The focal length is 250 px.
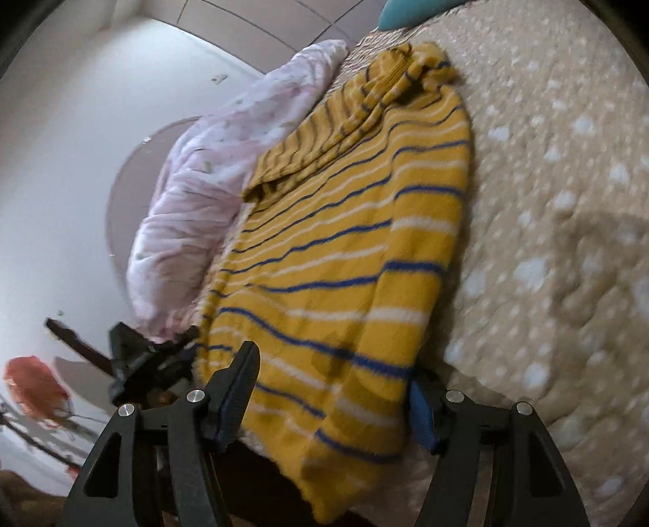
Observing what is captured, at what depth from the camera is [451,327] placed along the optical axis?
0.295ft

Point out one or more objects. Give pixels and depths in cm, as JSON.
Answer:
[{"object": "pink duvet", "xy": [194, 193], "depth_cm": 65.4}, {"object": "striped yellow sweater", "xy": [348, 242], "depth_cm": 17.2}]

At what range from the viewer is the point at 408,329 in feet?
0.29

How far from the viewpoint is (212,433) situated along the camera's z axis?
59 mm

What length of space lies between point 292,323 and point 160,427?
121mm

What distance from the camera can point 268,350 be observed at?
17.7 cm

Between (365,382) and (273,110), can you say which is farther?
(273,110)

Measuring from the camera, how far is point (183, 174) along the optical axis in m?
0.64

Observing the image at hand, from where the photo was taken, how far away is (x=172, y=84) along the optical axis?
4.631ft

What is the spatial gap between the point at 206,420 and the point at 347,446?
0.06m

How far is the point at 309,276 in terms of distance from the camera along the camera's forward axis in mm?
189

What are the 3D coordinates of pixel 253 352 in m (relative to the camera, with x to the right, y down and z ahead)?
(-0.031, 0.038, 0.102)

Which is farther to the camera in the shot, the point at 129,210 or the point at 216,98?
the point at 216,98

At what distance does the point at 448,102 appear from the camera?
0.15m

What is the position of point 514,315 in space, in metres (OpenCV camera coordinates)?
(0.067, 0.017, 0.070)

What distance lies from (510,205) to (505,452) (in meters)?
0.10

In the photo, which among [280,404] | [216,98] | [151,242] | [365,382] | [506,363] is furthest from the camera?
[216,98]

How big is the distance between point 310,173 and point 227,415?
289 millimetres
